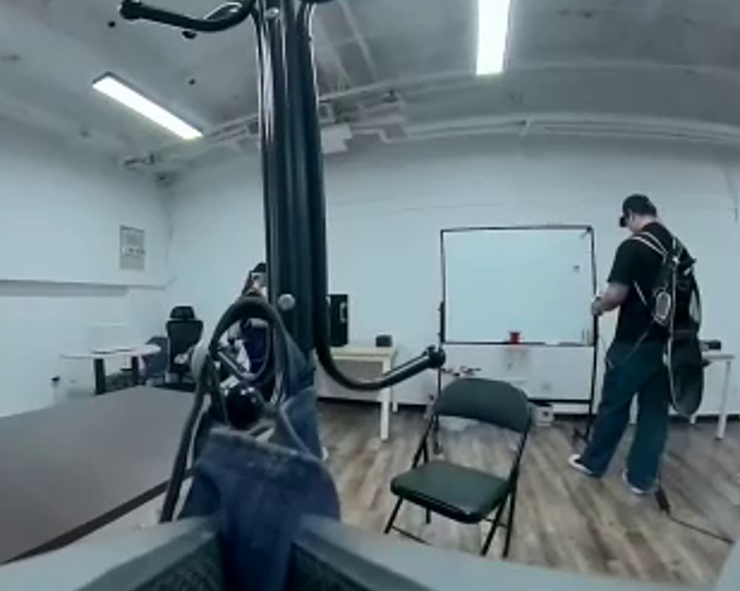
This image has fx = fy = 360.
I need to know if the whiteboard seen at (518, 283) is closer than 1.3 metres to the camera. no
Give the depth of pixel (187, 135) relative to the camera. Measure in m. That's 2.8 metres.
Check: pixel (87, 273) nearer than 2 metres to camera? no
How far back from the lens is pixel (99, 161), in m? It's about 3.1 metres away.
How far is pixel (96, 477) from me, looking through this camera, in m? About 0.5 metres from the camera.
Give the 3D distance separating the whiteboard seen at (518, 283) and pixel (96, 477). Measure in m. Looks like 2.9 metres.
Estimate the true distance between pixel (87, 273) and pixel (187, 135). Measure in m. Around 1.8 metres, point to point.
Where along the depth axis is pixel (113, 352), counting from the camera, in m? Around 2.5 metres.
